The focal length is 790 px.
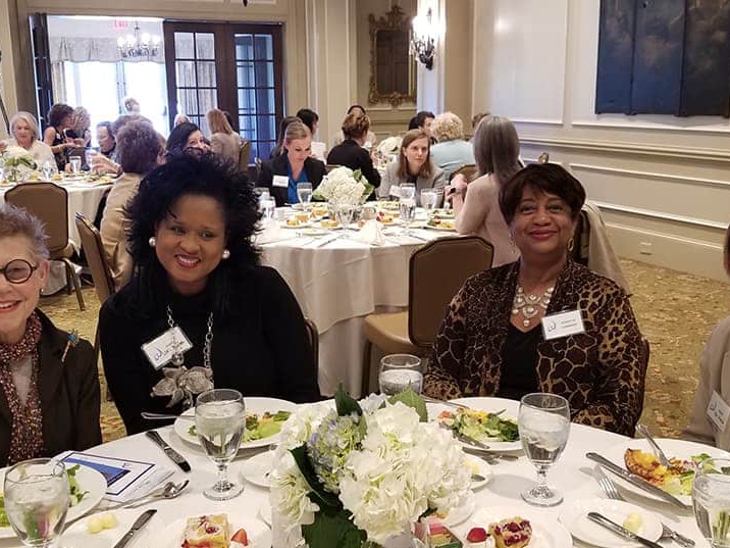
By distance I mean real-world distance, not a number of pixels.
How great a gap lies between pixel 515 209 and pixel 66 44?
13767 mm

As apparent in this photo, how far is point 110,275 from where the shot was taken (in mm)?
4132

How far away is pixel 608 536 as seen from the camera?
50.9 inches

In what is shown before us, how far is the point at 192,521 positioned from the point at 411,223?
11.3 feet

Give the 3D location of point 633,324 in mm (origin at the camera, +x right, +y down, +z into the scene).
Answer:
(736, 137, 2131)

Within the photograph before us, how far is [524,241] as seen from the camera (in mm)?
2214

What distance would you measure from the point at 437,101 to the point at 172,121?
4.01 m

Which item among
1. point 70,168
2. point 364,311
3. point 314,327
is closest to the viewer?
point 314,327

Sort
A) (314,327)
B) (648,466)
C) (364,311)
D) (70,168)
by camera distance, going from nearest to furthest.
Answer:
(648,466) → (314,327) → (364,311) → (70,168)

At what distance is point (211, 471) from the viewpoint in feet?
5.17

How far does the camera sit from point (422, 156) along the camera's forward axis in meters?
5.76

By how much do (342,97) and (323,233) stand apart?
298 inches

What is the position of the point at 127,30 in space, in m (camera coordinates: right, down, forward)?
(-4.22, -4.35, 14.26)

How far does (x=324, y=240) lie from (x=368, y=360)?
26.2 inches

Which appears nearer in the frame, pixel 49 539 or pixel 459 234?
pixel 49 539

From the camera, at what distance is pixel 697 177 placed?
21.8ft

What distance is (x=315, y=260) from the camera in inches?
155

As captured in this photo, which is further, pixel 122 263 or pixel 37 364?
pixel 122 263

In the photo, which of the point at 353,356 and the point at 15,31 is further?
the point at 15,31

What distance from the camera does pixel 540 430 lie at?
1344 mm

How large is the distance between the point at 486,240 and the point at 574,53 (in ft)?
15.6

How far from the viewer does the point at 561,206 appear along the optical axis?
2.21m

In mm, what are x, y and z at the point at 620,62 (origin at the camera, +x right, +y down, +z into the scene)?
(2370, -1959, 7224)
